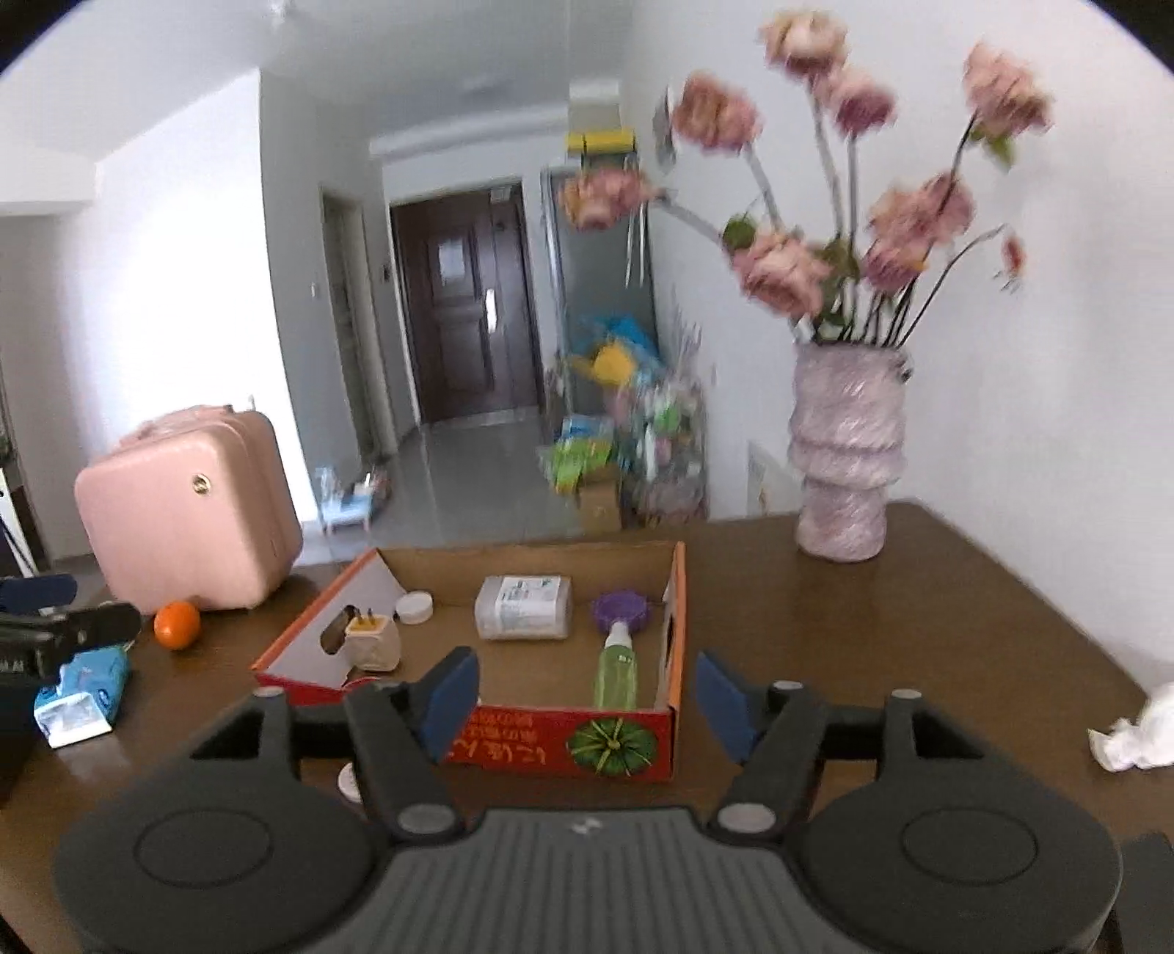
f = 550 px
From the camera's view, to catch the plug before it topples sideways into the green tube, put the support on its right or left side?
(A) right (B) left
(A)

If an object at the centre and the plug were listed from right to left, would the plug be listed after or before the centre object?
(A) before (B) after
(B)

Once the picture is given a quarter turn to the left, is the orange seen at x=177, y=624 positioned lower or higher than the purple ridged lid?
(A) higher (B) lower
(B)

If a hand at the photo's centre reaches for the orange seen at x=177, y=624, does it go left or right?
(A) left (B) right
(A)

